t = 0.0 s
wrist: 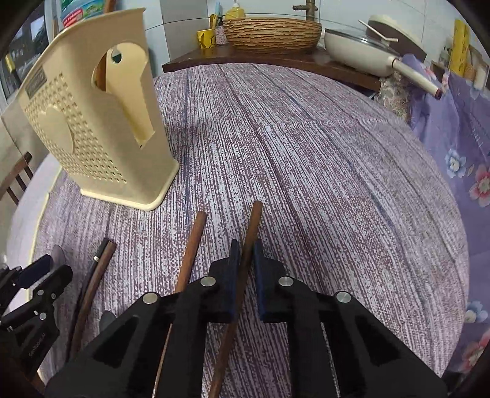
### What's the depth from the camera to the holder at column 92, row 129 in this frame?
7.8 cm

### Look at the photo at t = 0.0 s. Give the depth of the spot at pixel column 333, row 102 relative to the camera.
26.1 cm

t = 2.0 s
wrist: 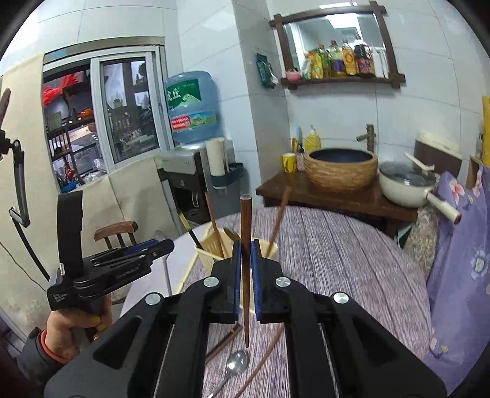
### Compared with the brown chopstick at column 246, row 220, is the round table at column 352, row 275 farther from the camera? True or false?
true

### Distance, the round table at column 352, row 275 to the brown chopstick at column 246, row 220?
39.9 cm

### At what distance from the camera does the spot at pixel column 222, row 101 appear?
93.5 cm

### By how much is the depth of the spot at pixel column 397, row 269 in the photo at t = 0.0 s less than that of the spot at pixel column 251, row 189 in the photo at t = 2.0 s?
97.2 cm

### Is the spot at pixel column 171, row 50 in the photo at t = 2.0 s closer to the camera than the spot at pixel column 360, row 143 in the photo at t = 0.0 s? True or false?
false

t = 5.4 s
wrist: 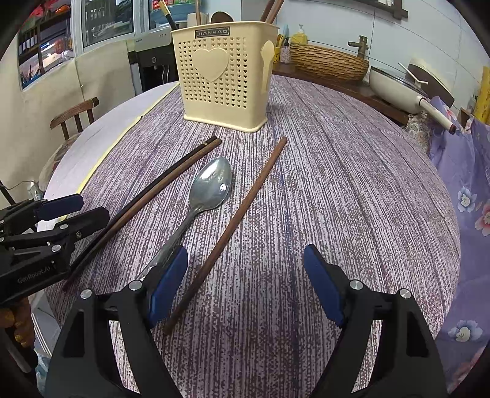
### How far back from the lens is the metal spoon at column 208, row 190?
15.4 cm

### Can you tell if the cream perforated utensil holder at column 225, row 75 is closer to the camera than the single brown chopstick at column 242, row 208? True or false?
false

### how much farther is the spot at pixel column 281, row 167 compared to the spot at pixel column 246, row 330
10.5 cm

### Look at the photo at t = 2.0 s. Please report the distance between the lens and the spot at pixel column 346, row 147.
99.9 cm

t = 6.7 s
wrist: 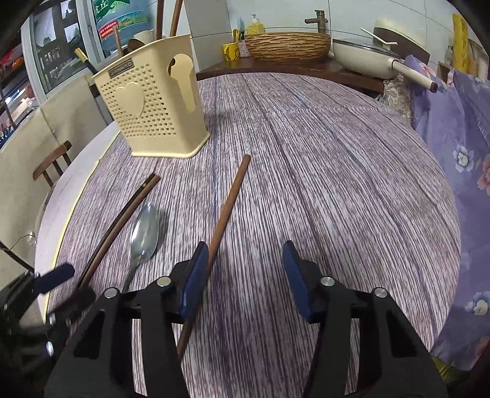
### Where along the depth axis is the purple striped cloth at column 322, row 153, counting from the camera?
20.9 cm

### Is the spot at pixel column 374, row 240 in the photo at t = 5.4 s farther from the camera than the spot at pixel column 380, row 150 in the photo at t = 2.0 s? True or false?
false

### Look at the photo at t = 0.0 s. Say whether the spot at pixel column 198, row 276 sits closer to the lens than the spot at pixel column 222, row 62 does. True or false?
true

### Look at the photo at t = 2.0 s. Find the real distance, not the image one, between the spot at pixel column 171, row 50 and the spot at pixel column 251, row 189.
107.4 cm

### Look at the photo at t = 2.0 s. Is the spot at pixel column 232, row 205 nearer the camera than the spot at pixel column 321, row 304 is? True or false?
false

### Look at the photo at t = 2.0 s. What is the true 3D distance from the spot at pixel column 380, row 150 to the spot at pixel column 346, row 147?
22.3 cm

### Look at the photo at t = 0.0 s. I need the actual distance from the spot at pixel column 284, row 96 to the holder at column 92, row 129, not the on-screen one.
27.1 cm

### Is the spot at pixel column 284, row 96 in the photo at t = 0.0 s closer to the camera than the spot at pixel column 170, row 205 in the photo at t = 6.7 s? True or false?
false

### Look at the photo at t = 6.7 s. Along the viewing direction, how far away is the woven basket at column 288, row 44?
50.1 cm

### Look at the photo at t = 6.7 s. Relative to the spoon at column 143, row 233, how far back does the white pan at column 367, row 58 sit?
24.9 cm

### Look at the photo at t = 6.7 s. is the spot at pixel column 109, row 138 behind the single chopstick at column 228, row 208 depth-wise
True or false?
true

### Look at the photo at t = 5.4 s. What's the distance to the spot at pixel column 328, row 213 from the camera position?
16.0 cm

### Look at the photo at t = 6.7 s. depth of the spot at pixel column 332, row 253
13.0 cm

